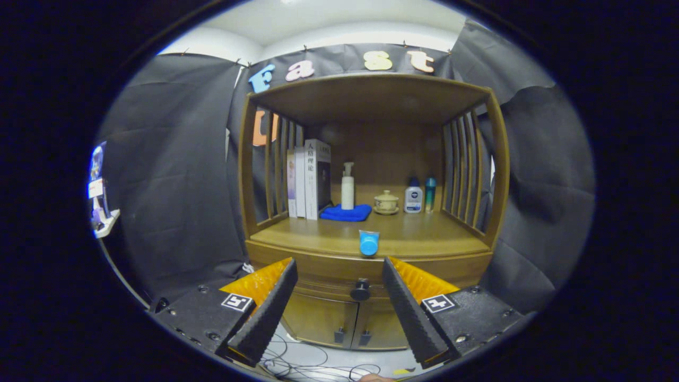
Q1. Would the blue-capped bottle located at (368, 243) be farther from the viewpoint than the desk located at (424, 236)?
A1. no

Q2. Does the spot at pixel (334, 90) lie beyond 10 cm of the camera?
A2. yes

Q3. Estimate the extra distance from the camera to the white bottle located at (413, 198) compared with the spot at pixel (430, 231). No need to be exact. Reply in plain English.
A3. Behind the spot at pixel (430, 231), at a greater camera distance, sits the white bottle located at (413, 198), by 18 cm.

Q4. Say the depth of the grey book located at (318, 178). No need to be exact. Reply in plain English.
A4. Measured from the camera, the grey book located at (318, 178) is 49 cm away.

